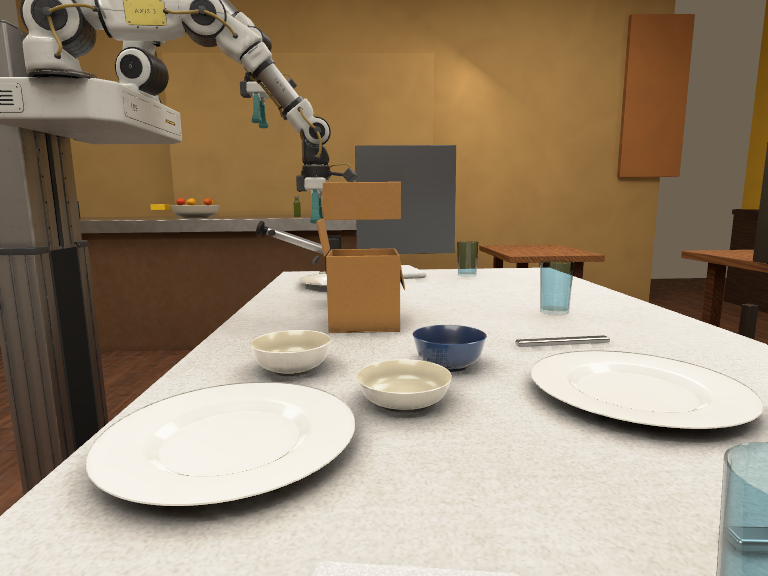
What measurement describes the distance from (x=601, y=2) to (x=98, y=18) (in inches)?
173.42

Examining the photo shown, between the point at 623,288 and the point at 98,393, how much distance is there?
4440 mm

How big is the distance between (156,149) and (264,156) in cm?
97.4

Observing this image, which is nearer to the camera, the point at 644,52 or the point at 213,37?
the point at 213,37

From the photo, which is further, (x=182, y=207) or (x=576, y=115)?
(x=576, y=115)

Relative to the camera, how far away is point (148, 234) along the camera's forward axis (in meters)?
3.201

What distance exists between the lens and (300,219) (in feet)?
10.353

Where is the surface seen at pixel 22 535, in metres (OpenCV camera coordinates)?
(-0.278, 0.191, 0.370)

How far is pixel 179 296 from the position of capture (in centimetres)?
328.2

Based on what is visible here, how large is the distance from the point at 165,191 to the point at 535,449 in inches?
172.55

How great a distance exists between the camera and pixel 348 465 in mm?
464

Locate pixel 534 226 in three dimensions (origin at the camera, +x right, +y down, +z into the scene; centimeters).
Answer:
(138.0, -56.4, 440.6)

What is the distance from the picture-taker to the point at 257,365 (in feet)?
2.468

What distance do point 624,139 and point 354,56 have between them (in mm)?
2461

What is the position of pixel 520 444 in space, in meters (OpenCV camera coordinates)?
(0.142, 0.163, 0.500)

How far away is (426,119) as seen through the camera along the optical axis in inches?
158.97

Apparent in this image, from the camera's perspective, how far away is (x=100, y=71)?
4.025m

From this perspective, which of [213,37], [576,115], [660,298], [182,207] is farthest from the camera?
[660,298]

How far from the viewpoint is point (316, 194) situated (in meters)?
1.091

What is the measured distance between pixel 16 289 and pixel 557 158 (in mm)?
4167

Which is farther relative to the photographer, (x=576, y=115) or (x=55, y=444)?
(x=576, y=115)

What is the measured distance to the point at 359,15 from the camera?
403.2cm

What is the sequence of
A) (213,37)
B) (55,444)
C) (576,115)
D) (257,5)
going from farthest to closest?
(576,115) → (257,5) → (55,444) → (213,37)
